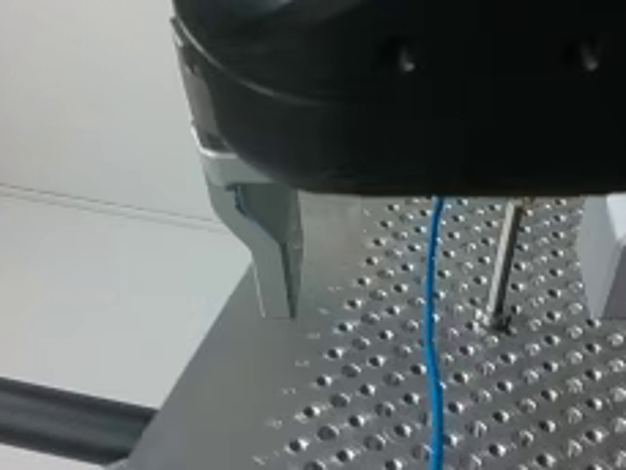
**How far off is the spot at (293, 375) from whoever took this picture?
(1) 16.8cm
(2) 25.2cm
(3) 37.7cm
(4) 56.4cm**
(3) 37.7cm

**Are the camera and the spot at (561, 438) separated by more than 20cm?
(1) Yes
(2) No**
(1) Yes

**Is the thin post near (501, 263) nearer than 100cm to the camera or not?
(1) Yes
(2) No**
(1) Yes

**So how far is the thin post near (501, 263) from the spot at (146, 282)?
(1) 228.5cm
(2) 126.0cm**
(2) 126.0cm

**At what distance from the camera does the spot at (146, 282) appear?
(1) 158.8cm
(2) 321.9cm**
(1) 158.8cm

**If I'm looking through this camera, how far away is the spot at (56, 296)?
(1) 282.0cm
(2) 84.7cm
(3) 154.5cm
(4) 514.6cm**
(3) 154.5cm

